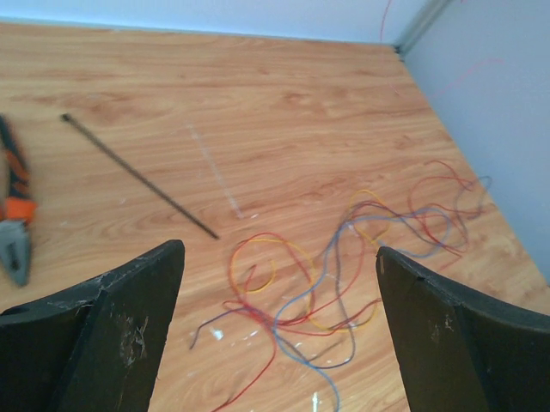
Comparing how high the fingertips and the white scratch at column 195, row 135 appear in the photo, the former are lower.
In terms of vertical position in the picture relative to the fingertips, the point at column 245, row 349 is further down.
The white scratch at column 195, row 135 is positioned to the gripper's left.
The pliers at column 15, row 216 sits 0.322 m from the gripper's fingertips.
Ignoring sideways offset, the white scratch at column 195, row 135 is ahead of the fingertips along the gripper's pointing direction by 0.306 m.
